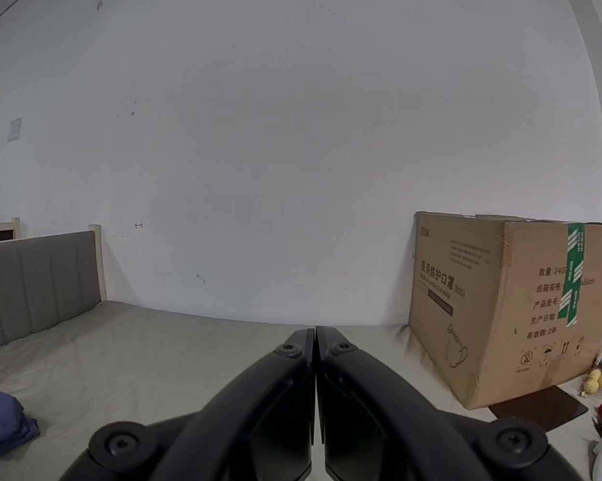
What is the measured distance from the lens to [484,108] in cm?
98.2

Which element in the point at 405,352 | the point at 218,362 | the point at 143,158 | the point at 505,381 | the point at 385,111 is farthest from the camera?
the point at 143,158

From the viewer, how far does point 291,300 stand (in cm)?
115.8

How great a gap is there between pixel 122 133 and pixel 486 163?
5.703ft

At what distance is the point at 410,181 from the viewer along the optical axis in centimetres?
106.0

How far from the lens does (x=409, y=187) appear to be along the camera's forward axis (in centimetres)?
106.3

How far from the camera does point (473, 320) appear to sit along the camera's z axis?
59.6 centimetres

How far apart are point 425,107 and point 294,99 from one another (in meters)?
0.573

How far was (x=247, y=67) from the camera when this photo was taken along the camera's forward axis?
1038 mm

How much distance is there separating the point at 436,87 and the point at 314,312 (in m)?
1.130

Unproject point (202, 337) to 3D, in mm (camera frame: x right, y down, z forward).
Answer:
(-377, 372, 977)

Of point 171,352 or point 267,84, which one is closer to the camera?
point 171,352

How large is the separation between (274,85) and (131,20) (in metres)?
1.032

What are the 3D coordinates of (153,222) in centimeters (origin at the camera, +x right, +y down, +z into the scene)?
(-68.0, -6.7, 115.6)

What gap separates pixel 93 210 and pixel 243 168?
861 millimetres

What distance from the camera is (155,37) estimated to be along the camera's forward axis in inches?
40.68

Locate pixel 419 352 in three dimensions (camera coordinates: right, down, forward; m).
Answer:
(0.410, 0.407, 0.875)

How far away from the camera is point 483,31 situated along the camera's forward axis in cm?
91.4

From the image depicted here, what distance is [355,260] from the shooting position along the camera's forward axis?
3.672 feet

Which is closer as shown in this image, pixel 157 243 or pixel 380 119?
pixel 380 119

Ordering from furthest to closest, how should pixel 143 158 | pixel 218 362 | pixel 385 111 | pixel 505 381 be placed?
pixel 143 158, pixel 385 111, pixel 218 362, pixel 505 381

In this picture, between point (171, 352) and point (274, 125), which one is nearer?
point (171, 352)

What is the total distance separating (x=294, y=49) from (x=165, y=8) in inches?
32.19
